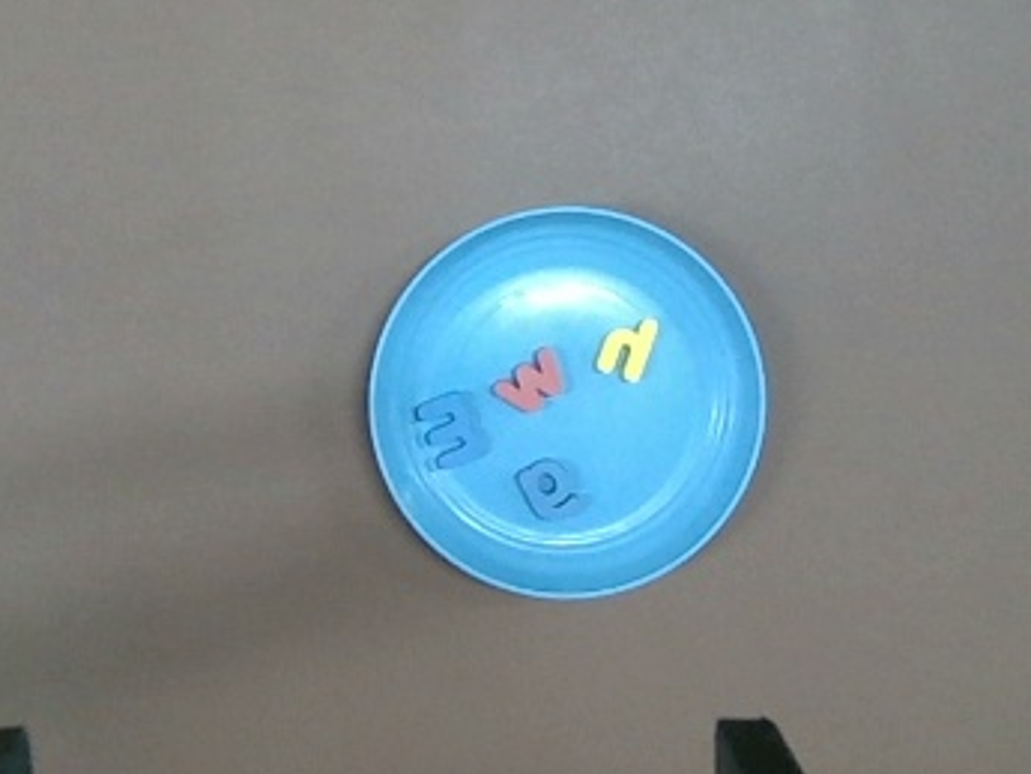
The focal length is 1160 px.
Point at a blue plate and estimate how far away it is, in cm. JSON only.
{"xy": [572, 375], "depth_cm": 59.4}
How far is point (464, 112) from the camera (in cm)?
59.0
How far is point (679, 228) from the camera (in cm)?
59.2
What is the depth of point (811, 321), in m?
0.59
